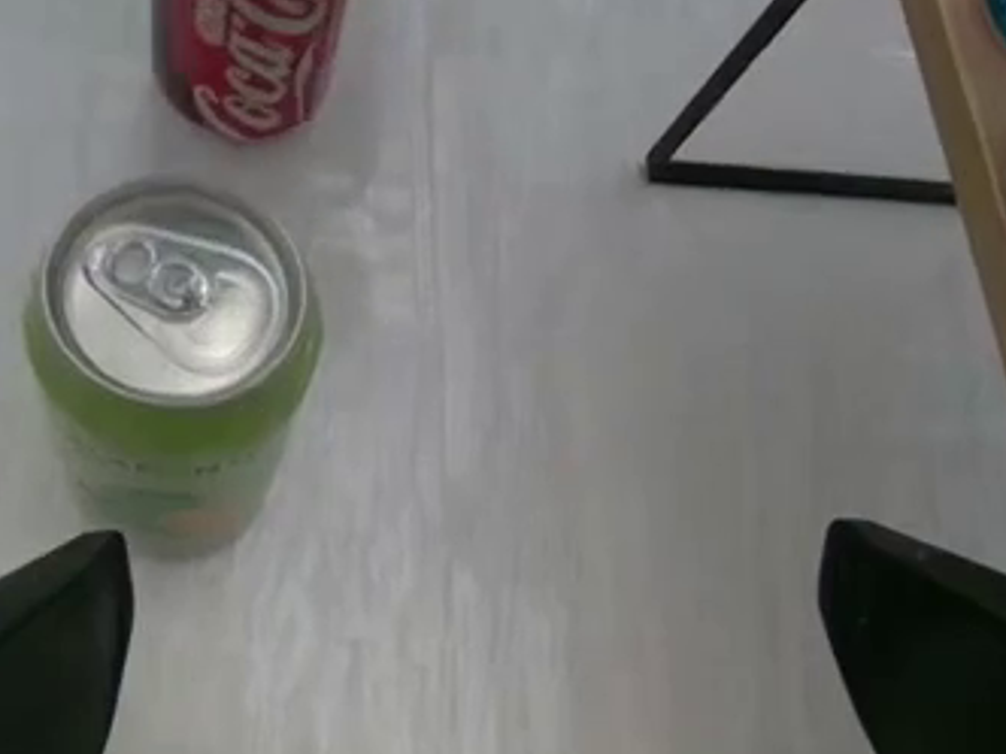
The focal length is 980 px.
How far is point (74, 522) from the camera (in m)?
0.31
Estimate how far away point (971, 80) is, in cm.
24.5
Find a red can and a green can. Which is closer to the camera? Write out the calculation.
Red can: at (259, 1), depth ≈ 29.2 cm
Green can: at (174, 349), depth ≈ 20.9 cm
Compare the depths: 20.9 < 29.2
Closer to the camera: green can
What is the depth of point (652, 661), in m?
0.34
